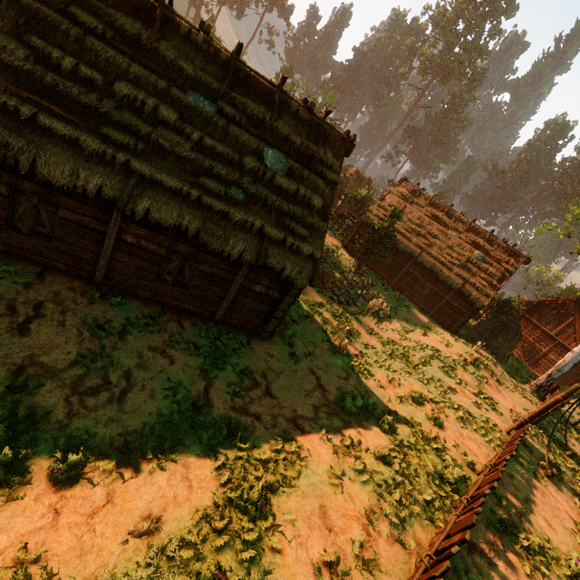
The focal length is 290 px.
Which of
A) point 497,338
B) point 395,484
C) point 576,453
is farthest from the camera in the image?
point 497,338

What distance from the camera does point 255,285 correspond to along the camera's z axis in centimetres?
1043

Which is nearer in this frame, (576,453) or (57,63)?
(57,63)

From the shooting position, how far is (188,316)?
412 inches

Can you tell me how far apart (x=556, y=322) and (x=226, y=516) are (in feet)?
123

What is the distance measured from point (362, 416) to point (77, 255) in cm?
1027

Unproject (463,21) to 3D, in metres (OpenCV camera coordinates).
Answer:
(34.15, -52.87, 57.06)

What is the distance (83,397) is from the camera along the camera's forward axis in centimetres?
650

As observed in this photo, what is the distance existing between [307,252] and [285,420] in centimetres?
539

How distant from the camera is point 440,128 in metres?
65.1

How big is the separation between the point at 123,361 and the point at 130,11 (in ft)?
32.6

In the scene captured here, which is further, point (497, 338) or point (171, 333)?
point (497, 338)

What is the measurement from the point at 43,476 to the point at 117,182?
6.56 metres

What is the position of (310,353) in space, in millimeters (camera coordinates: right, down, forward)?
(855, 2680, 12164)

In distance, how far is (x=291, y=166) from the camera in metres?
10.1

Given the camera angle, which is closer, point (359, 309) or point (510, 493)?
point (510, 493)

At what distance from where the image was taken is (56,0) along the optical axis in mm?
7504

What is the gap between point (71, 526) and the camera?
15.0 feet

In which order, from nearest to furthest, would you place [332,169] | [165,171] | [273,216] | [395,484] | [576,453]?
1. [395,484]
2. [165,171]
3. [273,216]
4. [332,169]
5. [576,453]

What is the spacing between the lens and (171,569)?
4258 mm

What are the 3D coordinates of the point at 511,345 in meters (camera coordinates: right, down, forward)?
(16.96, 4.27, 22.20)

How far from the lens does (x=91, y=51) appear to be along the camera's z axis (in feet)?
25.0

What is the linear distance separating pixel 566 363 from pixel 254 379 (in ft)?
67.4
